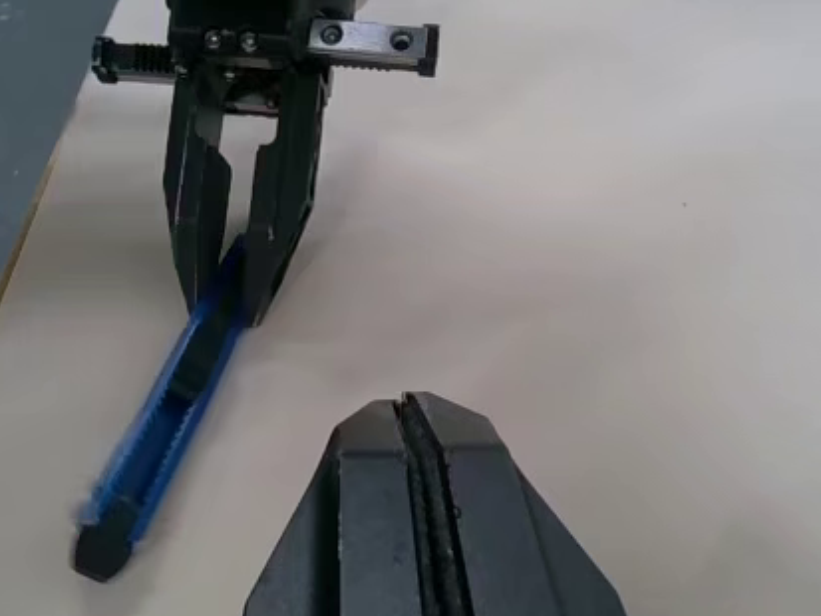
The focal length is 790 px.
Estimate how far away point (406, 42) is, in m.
0.22
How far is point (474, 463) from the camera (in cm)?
7.4
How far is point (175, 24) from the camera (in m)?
0.22
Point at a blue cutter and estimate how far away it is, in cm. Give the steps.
Location: (132, 487)
Edges: (148, 399), (196, 426)
Size in the image = √((196 - 148)² + (426 - 399)²) = 55 px
True size ≈ 1.4 cm
Depth = focal length × true size / size in the image = 790 × 1.4 / 55 = 20.1 cm
